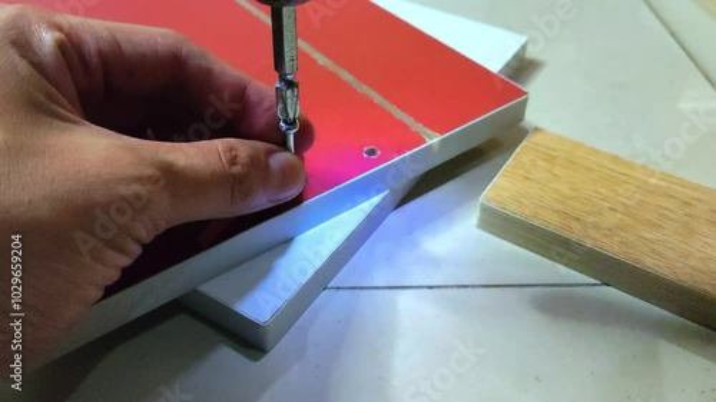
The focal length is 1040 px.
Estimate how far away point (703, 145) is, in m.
0.48
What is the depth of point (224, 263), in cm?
39.4
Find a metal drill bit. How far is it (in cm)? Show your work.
Pixel: (287, 70)
Opposite edges: (282, 7), (292, 152)
Apparent size = sqrt((292 - 282)^2 + (152 - 7)^2) = 145 px
Real size ≈ 5.0 cm
Depth = focal length * real size / apparent size = 1040 * 5.0 / 145 = 35.9 cm
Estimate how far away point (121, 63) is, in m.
0.40
